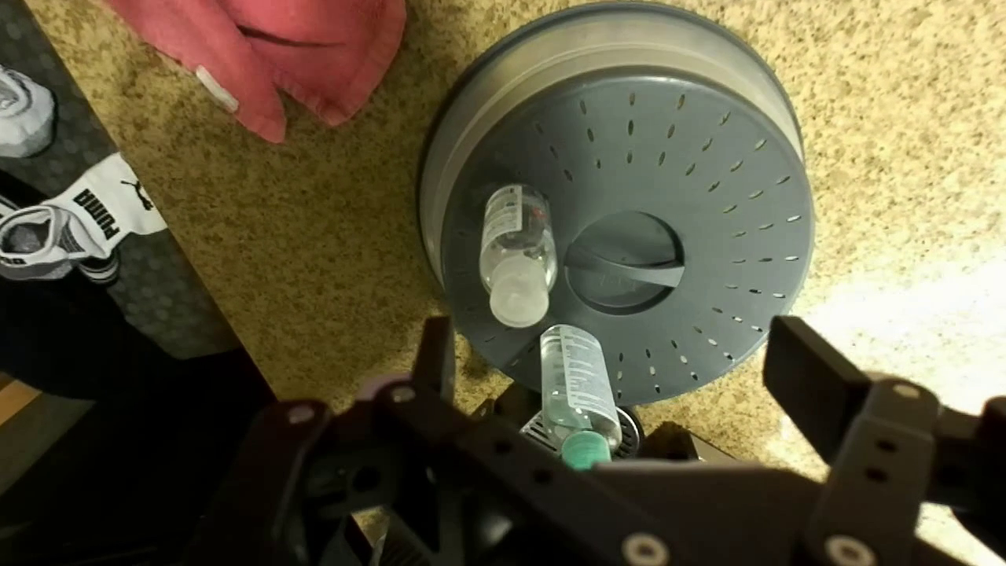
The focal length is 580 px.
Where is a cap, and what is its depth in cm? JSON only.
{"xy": [519, 295], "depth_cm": 23.0}
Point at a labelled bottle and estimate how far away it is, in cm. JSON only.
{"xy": [519, 244], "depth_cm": 24.3}
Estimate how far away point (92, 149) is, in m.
0.567
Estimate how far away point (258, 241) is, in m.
0.416
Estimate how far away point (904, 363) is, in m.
0.455
